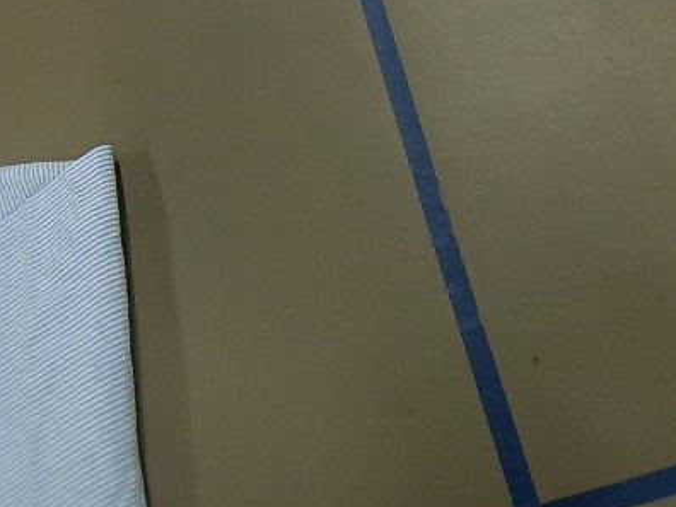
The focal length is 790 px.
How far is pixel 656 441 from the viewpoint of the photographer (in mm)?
297

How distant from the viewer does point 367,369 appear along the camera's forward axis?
1.090 feet

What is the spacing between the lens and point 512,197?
32.7 centimetres

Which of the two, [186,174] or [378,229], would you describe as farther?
[186,174]

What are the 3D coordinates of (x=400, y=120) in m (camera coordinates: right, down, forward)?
(0.028, -0.059, 0.347)

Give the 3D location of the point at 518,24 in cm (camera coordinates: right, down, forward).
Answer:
(8.0, -10.1, 34.0)

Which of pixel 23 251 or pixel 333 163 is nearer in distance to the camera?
pixel 333 163

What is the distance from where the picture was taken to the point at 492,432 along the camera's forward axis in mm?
314

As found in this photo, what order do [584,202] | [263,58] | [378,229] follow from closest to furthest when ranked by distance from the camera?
[584,202] < [378,229] < [263,58]

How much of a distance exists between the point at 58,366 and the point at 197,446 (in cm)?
7.0

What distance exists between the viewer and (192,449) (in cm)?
34.7

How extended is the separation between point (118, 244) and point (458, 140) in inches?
6.23

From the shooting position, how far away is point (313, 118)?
1.177 feet

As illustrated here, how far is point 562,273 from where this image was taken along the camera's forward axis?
0.317m

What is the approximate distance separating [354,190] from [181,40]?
11.9 centimetres

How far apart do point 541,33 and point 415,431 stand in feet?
0.585

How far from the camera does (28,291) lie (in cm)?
37.2

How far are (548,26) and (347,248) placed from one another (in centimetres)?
13.1

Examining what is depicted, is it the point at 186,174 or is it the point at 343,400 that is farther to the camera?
the point at 186,174

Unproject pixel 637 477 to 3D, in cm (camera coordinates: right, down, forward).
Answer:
(11.3, 8.5, 29.7)

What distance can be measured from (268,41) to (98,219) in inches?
4.45

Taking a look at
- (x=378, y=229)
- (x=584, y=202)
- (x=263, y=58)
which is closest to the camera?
(x=584, y=202)

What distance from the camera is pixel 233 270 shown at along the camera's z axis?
0.356m
